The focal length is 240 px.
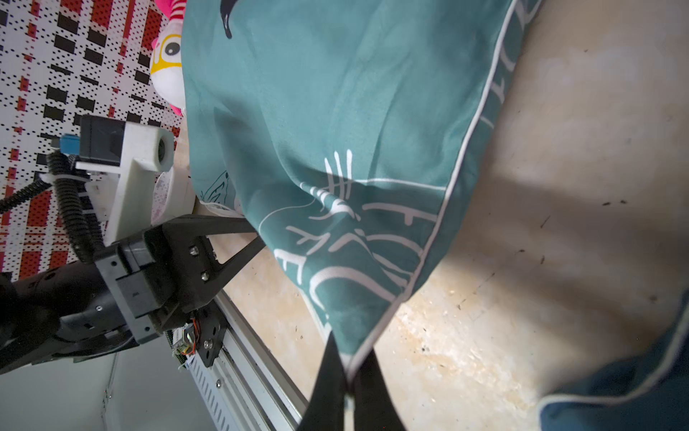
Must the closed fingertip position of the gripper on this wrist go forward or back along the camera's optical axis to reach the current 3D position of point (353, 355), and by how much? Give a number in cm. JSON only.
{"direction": "back", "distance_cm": 2.0}

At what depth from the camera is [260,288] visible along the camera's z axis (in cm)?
28.6

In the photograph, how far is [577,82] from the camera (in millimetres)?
134

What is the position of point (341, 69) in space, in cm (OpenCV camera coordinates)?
(-0.2, -7.7, 13.8)

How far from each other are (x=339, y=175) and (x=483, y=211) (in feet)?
0.314

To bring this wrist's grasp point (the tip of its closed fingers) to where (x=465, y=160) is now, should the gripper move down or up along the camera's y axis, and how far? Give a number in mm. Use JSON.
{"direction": "up", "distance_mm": 76}

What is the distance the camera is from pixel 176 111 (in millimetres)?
507

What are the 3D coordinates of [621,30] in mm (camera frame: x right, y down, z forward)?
(145, -89, 126)

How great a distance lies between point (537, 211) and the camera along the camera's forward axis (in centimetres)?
14.0

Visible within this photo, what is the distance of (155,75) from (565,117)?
0.490m

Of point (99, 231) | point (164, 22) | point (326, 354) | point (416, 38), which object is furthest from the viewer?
point (164, 22)

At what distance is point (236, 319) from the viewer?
30.9 centimetres

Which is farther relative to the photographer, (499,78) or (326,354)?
(499,78)

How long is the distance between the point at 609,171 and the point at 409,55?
11.7 cm

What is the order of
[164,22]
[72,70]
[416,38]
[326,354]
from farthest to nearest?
[164,22]
[72,70]
[416,38]
[326,354]

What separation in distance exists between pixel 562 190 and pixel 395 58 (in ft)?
0.375

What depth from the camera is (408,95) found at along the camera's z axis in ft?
0.403

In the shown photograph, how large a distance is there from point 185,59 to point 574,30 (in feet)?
1.154

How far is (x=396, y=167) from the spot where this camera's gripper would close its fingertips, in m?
0.088

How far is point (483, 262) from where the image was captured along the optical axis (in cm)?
15.4

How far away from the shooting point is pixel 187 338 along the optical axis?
0.356 m

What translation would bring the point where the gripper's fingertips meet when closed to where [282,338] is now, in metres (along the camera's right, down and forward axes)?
(-0.065, 0.072, 0.158)

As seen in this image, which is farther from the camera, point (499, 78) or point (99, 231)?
point (99, 231)

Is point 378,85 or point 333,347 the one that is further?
point 378,85

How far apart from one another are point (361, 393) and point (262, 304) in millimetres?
241

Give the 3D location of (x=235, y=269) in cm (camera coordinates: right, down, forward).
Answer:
(-9.3, 4.5, 20.5)

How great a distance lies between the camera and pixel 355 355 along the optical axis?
7.5cm
